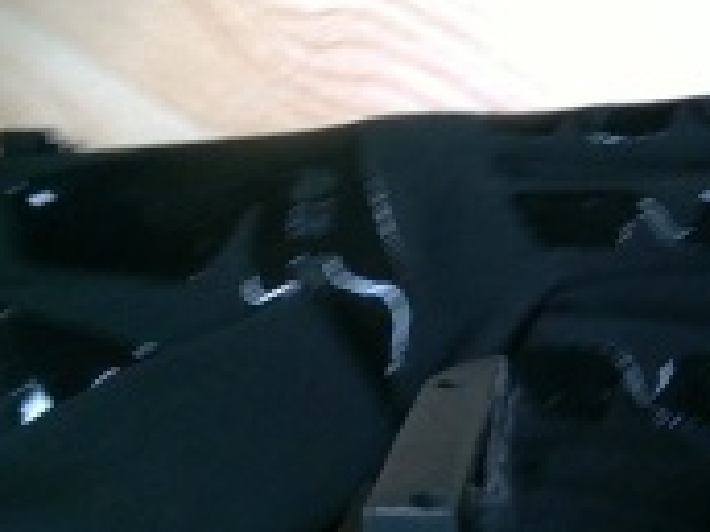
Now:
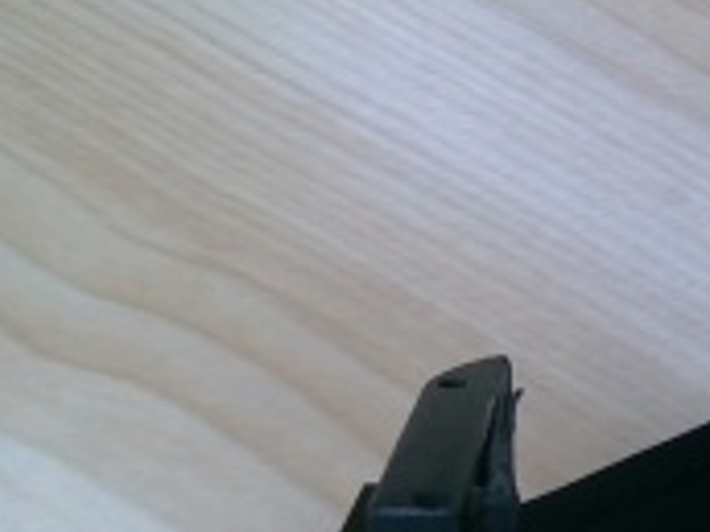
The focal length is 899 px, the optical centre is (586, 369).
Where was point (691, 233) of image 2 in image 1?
out of view
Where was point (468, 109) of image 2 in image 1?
out of view
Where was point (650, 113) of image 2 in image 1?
out of view
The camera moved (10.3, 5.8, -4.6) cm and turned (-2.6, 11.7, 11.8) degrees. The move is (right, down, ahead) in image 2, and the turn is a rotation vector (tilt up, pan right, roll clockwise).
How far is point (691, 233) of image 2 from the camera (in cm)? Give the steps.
In image 1: out of view, so can't triangulate
Estimated depth ≈ 17.5 cm
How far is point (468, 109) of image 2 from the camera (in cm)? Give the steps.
In image 1: out of view, so can't triangulate
Estimated depth ≈ 18.1 cm
